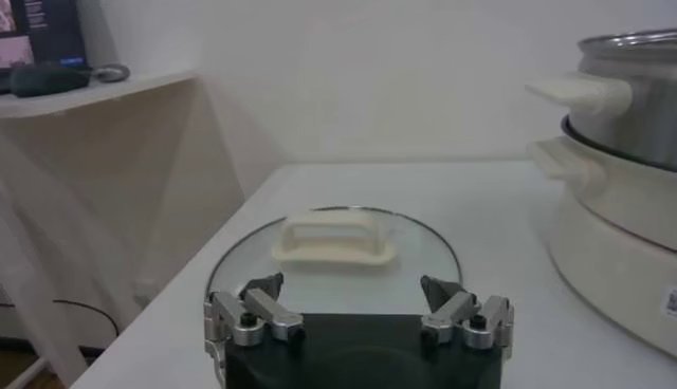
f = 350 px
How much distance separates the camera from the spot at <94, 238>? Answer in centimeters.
93.5 cm
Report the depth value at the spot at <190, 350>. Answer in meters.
0.310 m
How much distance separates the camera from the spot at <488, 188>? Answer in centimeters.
54.5 cm
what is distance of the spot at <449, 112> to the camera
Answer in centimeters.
63.2 cm
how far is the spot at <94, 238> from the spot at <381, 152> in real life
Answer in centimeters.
80.8 cm
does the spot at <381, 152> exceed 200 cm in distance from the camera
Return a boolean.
False
